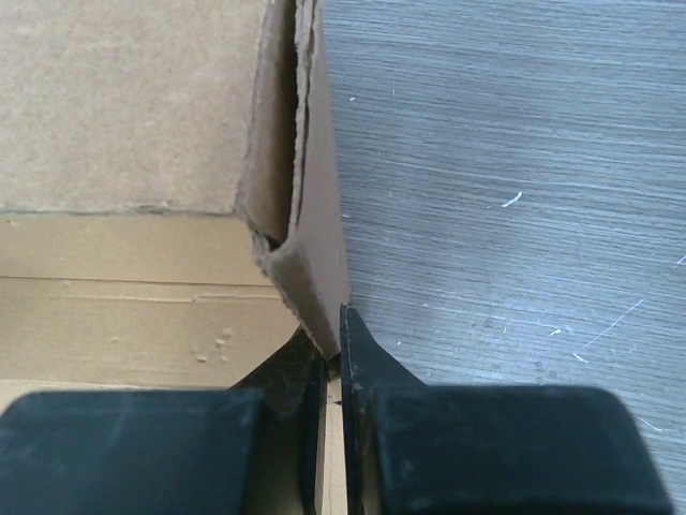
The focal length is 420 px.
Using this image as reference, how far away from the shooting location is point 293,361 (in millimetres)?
94

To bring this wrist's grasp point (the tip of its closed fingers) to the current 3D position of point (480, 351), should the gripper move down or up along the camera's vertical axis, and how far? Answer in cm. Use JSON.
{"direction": "down", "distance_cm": 3.0}

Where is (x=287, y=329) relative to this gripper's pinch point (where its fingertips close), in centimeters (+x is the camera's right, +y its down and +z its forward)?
(-2.5, 1.9, 8.3)

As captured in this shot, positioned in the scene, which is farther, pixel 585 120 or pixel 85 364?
pixel 85 364

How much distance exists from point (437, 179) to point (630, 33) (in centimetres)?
12.1

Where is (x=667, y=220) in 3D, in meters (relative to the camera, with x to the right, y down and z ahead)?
(0.168, -0.021, 0.212)

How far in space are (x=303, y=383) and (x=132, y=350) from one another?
0.190 meters

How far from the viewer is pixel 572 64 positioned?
21.6cm

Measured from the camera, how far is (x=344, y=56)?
0.230m

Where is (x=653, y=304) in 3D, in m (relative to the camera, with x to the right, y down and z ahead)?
(0.162, 0.021, 0.213)

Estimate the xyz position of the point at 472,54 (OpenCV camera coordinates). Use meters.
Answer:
(0.072, -0.111, 0.222)

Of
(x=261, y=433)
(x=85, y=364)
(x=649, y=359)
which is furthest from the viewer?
(x=85, y=364)

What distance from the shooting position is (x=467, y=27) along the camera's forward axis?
22.2 cm

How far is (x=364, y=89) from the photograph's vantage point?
229mm

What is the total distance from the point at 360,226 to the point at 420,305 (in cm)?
5.3

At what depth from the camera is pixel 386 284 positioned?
229 mm

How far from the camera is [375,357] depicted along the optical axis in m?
0.096

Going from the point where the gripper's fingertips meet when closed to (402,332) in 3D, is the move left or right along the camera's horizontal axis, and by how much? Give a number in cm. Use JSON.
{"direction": "right", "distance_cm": 3.8}

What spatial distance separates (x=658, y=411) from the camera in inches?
8.40

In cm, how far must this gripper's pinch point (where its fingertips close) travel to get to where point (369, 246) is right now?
8.7

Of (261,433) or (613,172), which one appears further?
(613,172)

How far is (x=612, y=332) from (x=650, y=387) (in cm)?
3.4

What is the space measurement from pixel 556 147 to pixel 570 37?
57mm

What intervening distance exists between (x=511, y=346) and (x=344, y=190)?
0.122m

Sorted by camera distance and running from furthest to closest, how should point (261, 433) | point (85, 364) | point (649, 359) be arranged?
point (85, 364), point (649, 359), point (261, 433)

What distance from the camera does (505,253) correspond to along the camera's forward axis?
222 mm
